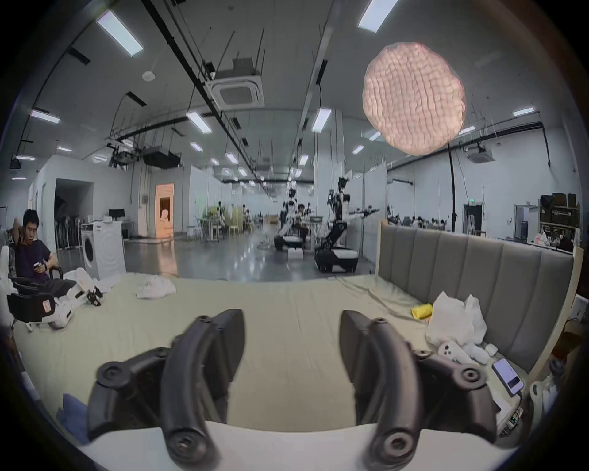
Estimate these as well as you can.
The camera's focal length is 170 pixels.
Taking depth into account, what's the distance between the spot at pixel (281, 315) and the spot at pixel (364, 181), in m?
3.29
How far off is the spot at pixel (212, 179) from whoever took this picture, in m?
6.69
Please identify which of the spot at pixel (217, 128) and the spot at pixel (282, 232) is nearest the camera.
spot at pixel (282, 232)
Please identify which of the spot at pixel (364, 181) and the spot at pixel (281, 315) is nearest the camera.
spot at pixel (281, 315)
